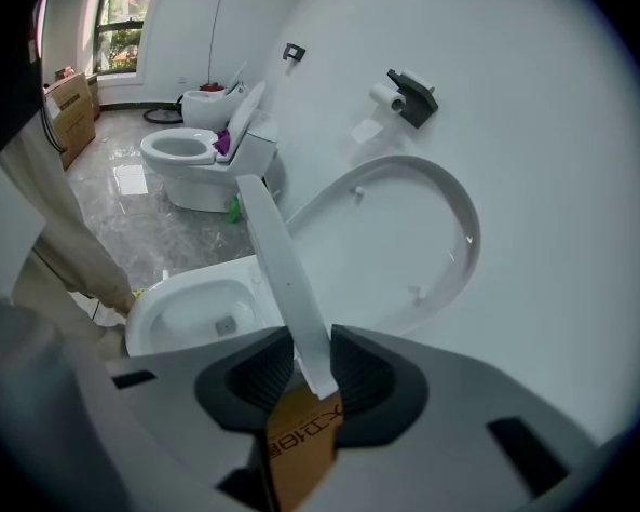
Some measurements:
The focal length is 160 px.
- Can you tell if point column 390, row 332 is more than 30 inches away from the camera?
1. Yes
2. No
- 2
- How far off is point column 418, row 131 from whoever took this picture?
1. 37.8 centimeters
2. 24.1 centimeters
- 1
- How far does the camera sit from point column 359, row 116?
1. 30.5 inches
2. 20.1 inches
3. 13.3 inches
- 2
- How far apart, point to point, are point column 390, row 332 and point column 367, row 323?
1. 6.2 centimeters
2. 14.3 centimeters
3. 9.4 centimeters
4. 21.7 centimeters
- 1
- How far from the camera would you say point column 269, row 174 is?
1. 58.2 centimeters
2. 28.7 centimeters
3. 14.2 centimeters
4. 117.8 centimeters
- 4
